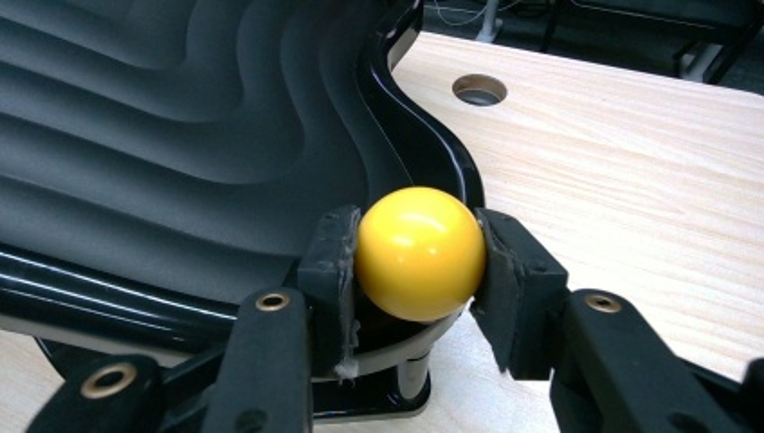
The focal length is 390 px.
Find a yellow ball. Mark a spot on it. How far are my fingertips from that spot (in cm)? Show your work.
Where the fingertips would meet: pixel (412, 246), depth ≈ 11.2 cm
Yellow ball: pixel (420, 255), depth ≈ 8.7 cm
Ahead = object depth − fingertip depth = 8.7 − 11.2 = -2.5 cm
Right of the fingertips ≈ 0.0 cm
Down from the fingertips ≈ 0.0 cm
Total distance = √(ahead² + right² + down²) = √((-2.5)² + 0.0² + 0.0²) = 2.5 cm
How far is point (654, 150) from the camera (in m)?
0.308
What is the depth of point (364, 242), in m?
0.093
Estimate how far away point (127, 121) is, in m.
0.142
